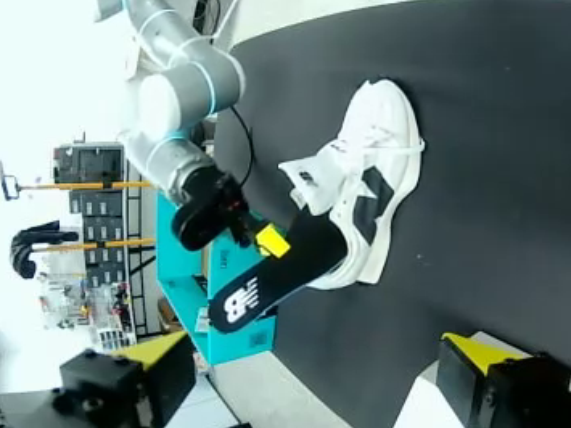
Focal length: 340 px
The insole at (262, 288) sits 16 in from the camera.
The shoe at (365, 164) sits 16 in from the camera.
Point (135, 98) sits 114 in from the camera.
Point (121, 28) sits 101 in from the camera.
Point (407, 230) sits 17 in from the camera.
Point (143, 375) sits 3 in from the camera.
